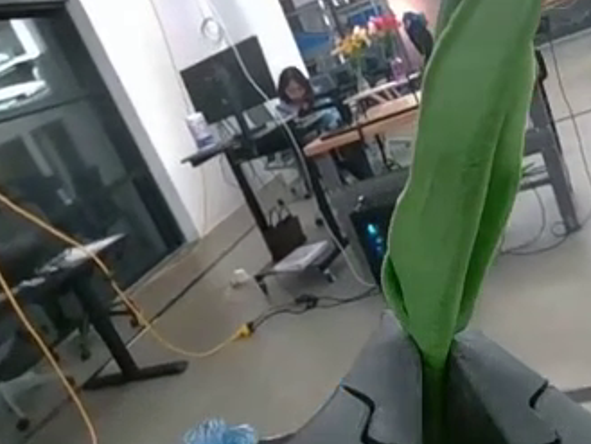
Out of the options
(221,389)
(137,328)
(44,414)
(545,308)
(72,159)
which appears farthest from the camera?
(72,159)

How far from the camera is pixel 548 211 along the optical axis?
121.46 inches

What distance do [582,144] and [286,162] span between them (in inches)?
82.13

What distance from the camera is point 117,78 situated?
533.4 centimetres

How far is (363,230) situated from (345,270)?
0.628 metres

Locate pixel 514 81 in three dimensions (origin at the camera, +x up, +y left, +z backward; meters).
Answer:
(0.021, -0.033, -0.084)

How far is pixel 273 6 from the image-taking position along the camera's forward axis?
5279 millimetres

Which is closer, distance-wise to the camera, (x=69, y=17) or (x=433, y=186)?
(x=433, y=186)

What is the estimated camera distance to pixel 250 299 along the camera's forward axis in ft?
12.381

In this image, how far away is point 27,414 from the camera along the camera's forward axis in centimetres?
345.0

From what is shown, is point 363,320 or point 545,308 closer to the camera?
point 545,308

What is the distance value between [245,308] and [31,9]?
3163mm

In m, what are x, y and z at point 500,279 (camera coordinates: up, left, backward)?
(-0.275, -0.979, -2.667)

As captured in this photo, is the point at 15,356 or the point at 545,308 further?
the point at 15,356

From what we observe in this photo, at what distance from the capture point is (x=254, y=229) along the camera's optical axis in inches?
209.37

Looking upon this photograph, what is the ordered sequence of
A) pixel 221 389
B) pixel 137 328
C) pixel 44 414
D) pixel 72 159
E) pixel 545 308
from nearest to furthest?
pixel 545 308
pixel 221 389
pixel 44 414
pixel 137 328
pixel 72 159

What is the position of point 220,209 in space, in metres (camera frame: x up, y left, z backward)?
(0.119, 0.712, -5.897)

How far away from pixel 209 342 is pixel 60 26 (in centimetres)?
340.0

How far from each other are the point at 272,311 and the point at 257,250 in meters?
1.284

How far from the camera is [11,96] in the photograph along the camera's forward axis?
481.0 cm

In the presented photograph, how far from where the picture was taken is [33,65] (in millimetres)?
5031

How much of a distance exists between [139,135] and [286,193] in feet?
6.007

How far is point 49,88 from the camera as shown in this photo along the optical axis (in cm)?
511.7
